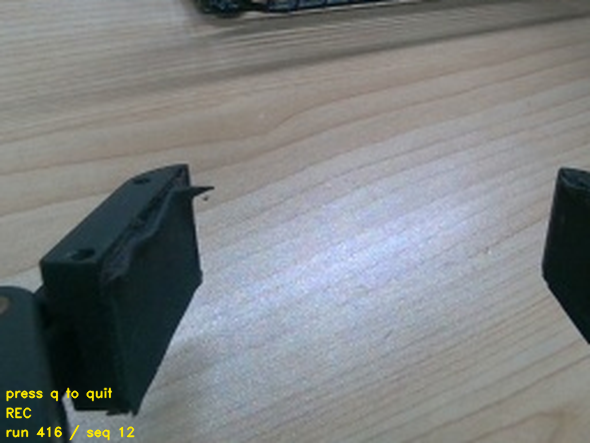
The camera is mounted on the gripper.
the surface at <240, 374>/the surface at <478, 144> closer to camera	surface at <240, 374>
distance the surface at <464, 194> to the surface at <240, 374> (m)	0.102
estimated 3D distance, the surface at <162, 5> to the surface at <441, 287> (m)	0.151
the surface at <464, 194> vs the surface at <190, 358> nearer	surface at <190, 358>
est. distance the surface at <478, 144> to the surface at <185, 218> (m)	0.136
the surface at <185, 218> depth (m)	0.102
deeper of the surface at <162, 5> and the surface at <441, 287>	surface at <162, 5>
